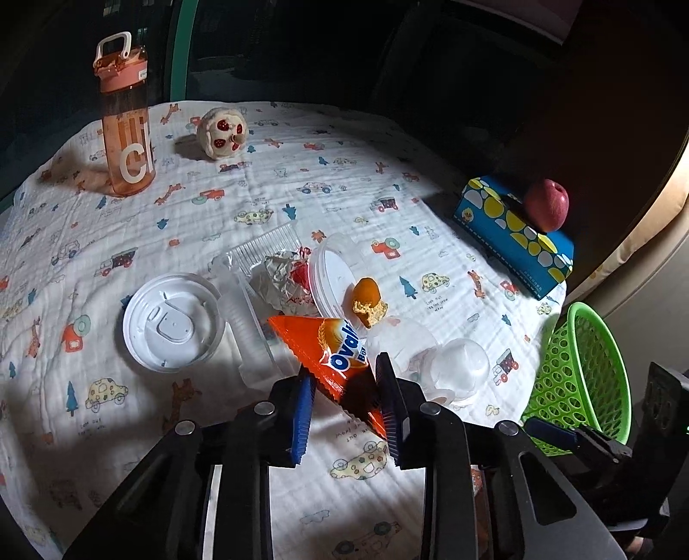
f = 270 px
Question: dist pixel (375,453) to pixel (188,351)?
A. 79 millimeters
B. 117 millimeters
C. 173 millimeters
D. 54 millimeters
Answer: C

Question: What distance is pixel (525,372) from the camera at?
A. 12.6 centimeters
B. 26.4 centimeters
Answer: B

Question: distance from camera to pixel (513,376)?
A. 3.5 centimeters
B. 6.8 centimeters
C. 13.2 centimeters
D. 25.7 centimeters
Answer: D

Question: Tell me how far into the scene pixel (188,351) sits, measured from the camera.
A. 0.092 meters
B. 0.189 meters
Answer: B

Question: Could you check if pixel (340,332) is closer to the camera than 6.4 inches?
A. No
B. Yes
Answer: B

